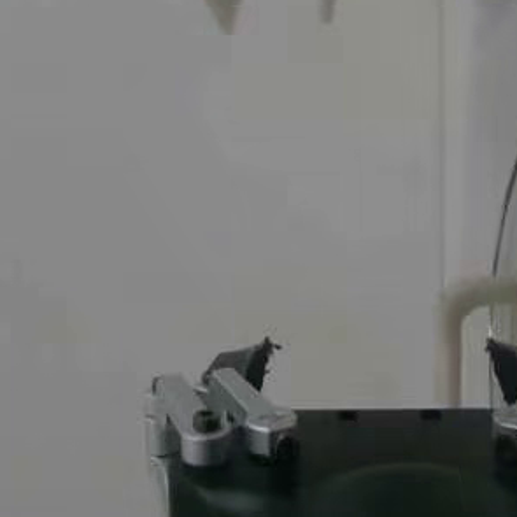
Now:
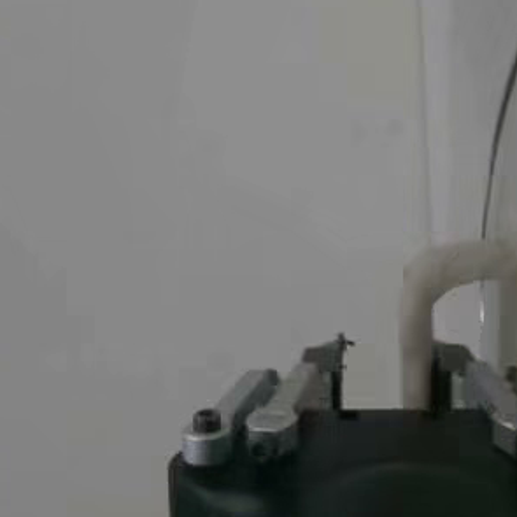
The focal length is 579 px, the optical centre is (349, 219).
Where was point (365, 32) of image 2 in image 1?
[393, 87]
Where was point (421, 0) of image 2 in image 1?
[444, 63]
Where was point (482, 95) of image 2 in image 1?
[497, 154]
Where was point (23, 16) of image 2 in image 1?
[99, 59]
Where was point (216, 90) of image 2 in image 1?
[261, 130]
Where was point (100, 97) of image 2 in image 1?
[161, 131]
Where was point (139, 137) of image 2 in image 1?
[192, 168]
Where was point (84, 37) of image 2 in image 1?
[151, 79]
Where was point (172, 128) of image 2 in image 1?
[221, 162]
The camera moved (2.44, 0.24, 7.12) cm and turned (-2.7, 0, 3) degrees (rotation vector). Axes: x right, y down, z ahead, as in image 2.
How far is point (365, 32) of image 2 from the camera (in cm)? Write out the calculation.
Same point in image 1: (393, 87)
Lens distortion: small
Corrected for the turn = (393, 87) rotated by (2.7, 0, -3) degrees = (386, 56)
Shift in y = 56 − 32 = 24 px
Pixels from centre = 56 − 219 = -163 px
Depth = (focal length × move down − pixels from centre × move ahead) ÷ shift = (579 × 0.24 − (-163) × 7.12) ÷ 24 = (138.96 − (-1160.56)) ÷ 24 = 1299.52 ÷ 24 = 54.1 cm
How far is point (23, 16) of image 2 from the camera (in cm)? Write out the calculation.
Same point in image 1: (99, 59)
Lens distortion: small
Corrected for the turn = (99, 59) rotated by (2.7, 0, -3) degrees = (87, 43)
Shift in x = 87 − 23 = 64 px
Pixels from centre = 87 − 349 = -262 px
Depth = (focal length × move right − pixels from centre × move ahead) ÷ shift = (579 × 2.44 − (-262) × 7.12) ÷ 64 = (1412.76 − (-1865.44)) ÷ 64 = 3278.2 ÷ 64 = 51.2 cm
